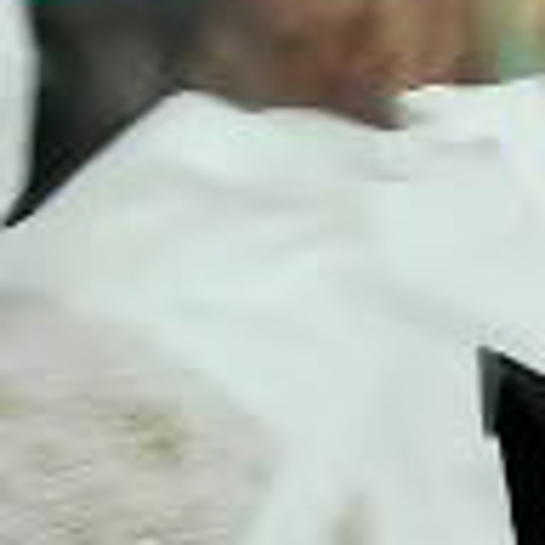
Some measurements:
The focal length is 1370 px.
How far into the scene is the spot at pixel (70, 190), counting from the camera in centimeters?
Roughly 41.6 cm.

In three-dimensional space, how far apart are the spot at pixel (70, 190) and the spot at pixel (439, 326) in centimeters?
Roughly 13.9 cm.

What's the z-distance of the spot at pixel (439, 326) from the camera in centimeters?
Roughly 47.2 cm.

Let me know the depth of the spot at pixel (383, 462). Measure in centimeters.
Roughly 45.4 cm.

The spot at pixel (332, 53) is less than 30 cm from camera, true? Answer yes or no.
No.

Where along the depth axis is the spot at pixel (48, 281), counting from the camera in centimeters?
Roughly 40.6 cm.

